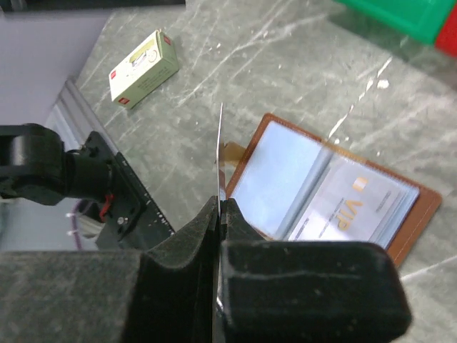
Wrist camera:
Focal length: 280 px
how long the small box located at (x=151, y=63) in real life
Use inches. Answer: 4.8 inches
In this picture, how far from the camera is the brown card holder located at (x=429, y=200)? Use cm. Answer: 20.0 centimetres
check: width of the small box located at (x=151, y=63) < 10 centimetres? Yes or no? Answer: yes
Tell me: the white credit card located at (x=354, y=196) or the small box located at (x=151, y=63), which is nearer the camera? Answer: the white credit card
